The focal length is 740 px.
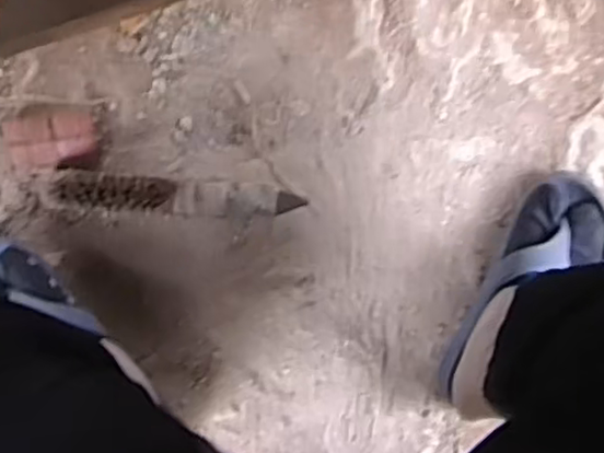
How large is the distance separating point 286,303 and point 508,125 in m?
0.283

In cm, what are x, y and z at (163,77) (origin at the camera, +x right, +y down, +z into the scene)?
(-12.9, -13.9, 68.6)

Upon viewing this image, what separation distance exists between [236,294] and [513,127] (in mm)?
320

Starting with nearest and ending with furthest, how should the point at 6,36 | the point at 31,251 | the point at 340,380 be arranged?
the point at 6,36 < the point at 31,251 < the point at 340,380

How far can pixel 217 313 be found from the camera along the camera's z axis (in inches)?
27.68

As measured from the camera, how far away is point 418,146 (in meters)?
0.724

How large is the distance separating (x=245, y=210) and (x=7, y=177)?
22.0cm

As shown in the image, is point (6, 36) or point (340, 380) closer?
point (6, 36)

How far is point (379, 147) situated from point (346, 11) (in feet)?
0.432

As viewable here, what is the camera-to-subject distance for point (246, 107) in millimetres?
697

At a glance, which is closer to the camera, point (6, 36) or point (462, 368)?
point (6, 36)

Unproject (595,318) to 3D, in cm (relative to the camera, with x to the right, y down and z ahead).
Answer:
(19.2, 6.1, 48.4)

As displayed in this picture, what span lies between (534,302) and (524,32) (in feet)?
0.958

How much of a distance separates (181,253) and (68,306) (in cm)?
11.4

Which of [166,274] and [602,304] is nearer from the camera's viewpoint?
[602,304]

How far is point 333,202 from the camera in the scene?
0.712m

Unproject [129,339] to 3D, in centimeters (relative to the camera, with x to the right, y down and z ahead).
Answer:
(-16.4, 10.8, 69.8)

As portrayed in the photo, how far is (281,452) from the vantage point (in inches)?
28.36

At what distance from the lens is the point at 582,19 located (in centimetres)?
73.7

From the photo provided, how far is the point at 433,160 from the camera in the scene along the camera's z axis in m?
0.727

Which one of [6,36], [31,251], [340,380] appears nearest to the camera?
[6,36]

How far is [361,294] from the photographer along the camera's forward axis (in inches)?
29.04

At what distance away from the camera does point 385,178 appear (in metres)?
0.726
